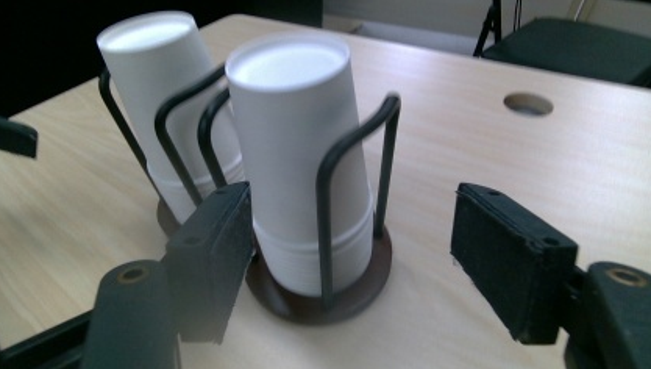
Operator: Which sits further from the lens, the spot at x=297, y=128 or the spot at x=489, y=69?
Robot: The spot at x=489, y=69
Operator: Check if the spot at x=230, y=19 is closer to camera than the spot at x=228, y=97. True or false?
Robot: False
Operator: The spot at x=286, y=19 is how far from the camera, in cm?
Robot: About 129.0cm
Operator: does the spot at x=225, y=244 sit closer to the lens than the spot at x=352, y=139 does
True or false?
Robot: True
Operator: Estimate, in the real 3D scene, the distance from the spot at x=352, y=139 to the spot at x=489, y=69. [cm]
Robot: About 37.6cm
